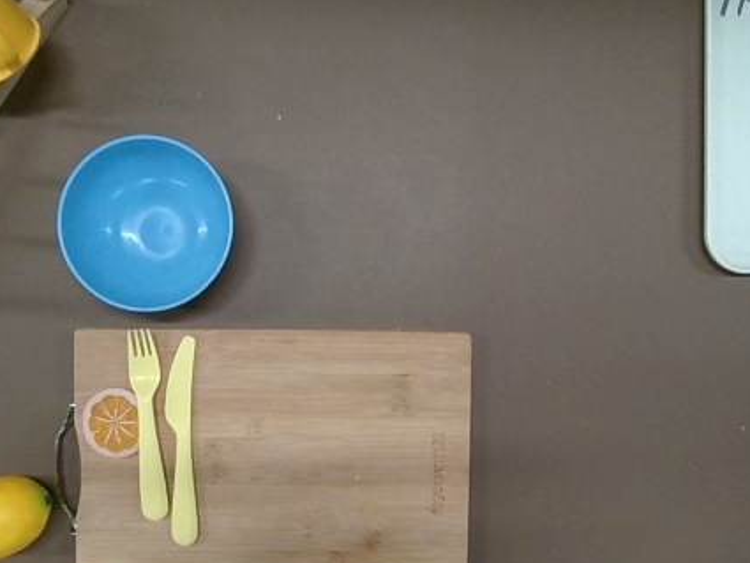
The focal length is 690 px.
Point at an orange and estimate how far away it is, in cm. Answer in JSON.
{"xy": [112, 410], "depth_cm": 56.2}
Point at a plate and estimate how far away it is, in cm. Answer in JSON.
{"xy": [147, 225], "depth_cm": 56.2}
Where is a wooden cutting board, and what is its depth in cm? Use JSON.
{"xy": [332, 436], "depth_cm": 56.9}
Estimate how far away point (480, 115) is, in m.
0.576
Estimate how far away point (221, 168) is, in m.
0.574
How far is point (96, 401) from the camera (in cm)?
56.3
